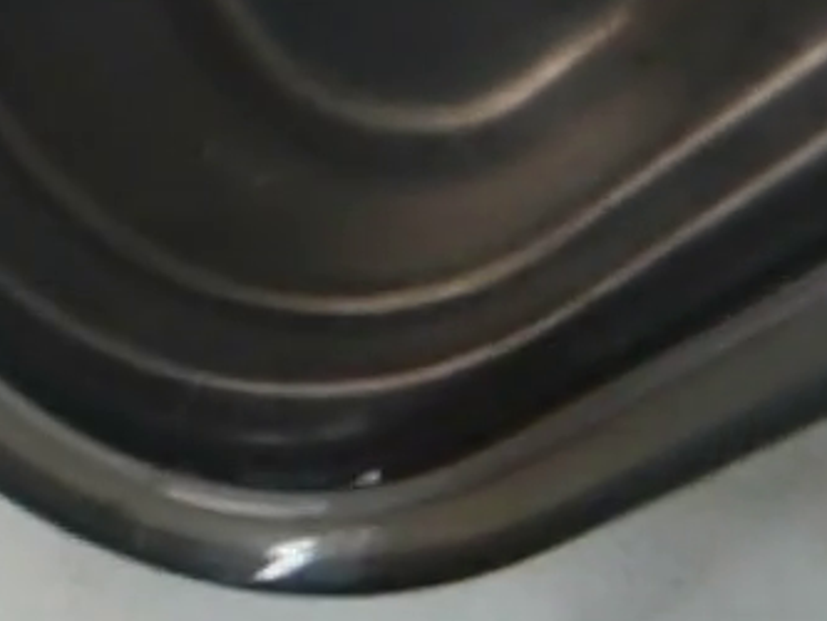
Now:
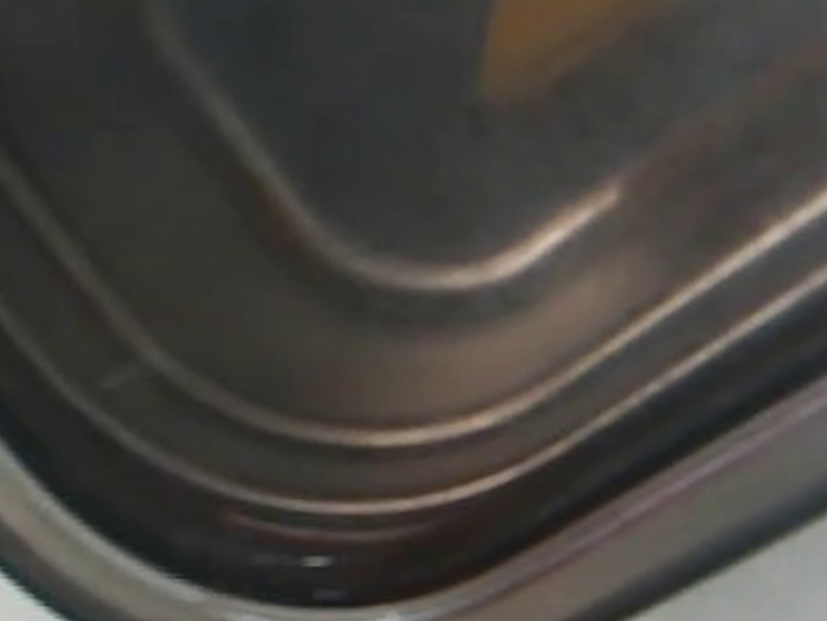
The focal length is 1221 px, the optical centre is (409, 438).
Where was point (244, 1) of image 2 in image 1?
out of view
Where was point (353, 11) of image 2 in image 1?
out of view
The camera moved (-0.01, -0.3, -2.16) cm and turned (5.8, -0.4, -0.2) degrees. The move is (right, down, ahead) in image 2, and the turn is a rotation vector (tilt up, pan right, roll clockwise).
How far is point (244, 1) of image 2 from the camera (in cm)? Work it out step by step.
In image 1: out of view, so can't triangulate
Estimated depth ≈ 16.6 cm
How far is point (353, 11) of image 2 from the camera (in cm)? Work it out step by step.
In image 1: out of view, so can't triangulate
Estimated depth ≈ 16.4 cm
